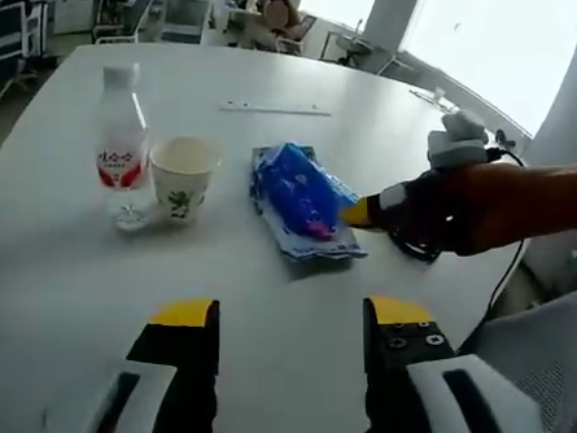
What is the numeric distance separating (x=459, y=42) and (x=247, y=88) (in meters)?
2.553

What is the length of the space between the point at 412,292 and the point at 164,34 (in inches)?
104.68

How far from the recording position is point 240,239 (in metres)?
0.310

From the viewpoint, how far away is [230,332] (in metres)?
0.230

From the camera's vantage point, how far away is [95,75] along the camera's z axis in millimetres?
496

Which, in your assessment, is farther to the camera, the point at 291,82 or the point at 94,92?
the point at 291,82

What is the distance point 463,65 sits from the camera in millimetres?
1936

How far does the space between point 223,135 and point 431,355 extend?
0.453m

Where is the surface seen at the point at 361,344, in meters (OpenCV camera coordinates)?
(0.073, 0.133, 0.253)

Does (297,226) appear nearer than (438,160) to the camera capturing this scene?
No

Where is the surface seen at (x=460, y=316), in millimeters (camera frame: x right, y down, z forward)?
(234, 147, 305)

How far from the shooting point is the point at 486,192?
0.193m

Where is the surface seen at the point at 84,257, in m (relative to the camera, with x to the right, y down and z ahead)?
(-0.210, 0.050, 0.224)

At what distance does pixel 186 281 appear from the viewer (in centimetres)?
25.2

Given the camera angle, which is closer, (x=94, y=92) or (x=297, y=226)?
(x=297, y=226)

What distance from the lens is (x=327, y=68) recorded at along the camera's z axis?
1100mm

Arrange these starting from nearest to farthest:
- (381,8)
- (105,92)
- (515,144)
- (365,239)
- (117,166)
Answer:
(105,92) < (117,166) < (365,239) < (515,144) < (381,8)

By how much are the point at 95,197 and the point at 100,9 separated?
3.927 meters

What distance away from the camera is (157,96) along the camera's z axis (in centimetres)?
49.5

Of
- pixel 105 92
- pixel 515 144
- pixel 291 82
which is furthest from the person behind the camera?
pixel 515 144

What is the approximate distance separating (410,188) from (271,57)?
0.952 m

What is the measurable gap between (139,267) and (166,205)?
72 millimetres

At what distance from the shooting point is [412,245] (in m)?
0.372
